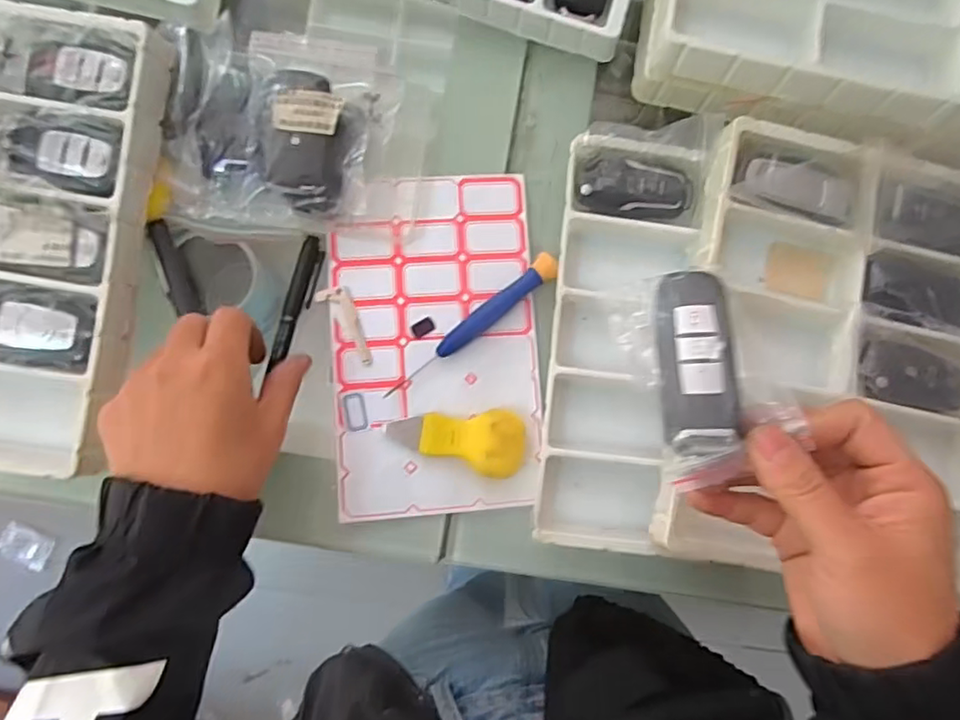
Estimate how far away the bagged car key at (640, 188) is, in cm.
36.2
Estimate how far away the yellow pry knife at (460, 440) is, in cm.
34.6
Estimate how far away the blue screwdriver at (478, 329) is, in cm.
35.5
